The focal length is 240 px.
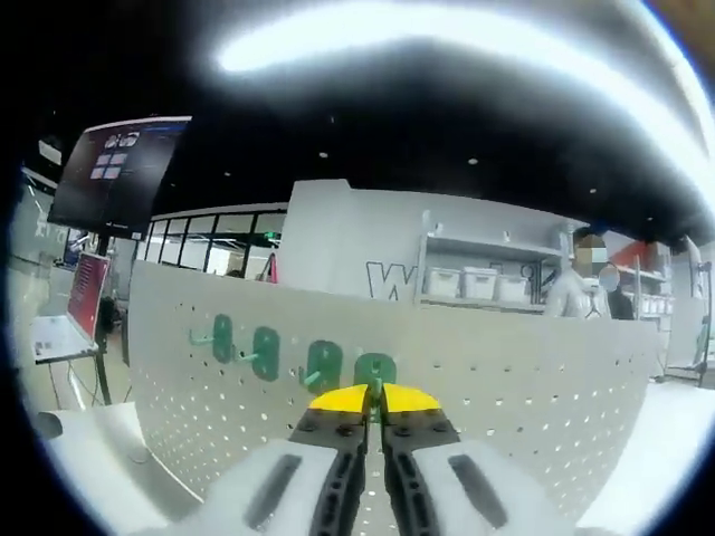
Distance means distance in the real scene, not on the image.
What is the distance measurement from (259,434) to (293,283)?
265.2cm

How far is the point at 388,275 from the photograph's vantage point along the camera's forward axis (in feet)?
8.729

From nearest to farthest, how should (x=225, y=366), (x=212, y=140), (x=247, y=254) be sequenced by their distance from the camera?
(x=225, y=366) < (x=212, y=140) < (x=247, y=254)

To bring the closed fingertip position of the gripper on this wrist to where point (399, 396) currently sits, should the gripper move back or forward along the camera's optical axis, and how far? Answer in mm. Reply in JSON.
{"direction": "back", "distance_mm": 34}

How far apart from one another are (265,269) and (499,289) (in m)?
2.512

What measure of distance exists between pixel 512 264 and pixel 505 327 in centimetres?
282.5

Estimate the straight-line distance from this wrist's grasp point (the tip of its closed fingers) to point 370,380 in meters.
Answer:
0.025

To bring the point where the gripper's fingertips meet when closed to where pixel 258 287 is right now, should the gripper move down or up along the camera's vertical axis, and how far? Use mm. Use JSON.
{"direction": "up", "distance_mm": 44}

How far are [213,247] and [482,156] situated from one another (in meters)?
4.684

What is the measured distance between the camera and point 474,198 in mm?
2695

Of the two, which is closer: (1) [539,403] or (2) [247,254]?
(1) [539,403]

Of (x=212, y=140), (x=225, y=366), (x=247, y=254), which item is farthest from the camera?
(x=247, y=254)

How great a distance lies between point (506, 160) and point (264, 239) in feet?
12.192

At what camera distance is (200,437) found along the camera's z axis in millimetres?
167

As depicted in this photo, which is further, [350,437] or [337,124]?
[337,124]

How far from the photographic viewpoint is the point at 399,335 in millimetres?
152

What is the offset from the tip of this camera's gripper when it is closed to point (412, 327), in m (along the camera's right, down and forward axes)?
(0.016, -0.020, 0.023)

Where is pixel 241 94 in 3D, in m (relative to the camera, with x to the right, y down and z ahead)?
(-1.259, -1.742, 1.524)

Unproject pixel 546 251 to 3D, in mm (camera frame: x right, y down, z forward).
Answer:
(1799, -227, 1937)

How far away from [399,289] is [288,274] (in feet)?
4.305

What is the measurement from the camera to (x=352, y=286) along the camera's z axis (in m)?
2.687

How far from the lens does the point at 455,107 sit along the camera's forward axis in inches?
62.43

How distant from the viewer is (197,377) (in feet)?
0.577

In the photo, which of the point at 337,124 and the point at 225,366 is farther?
the point at 337,124

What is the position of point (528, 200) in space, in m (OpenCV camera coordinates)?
(2.095, -0.979, 2.534)

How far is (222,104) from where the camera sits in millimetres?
1594

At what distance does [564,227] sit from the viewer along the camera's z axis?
2.039 meters
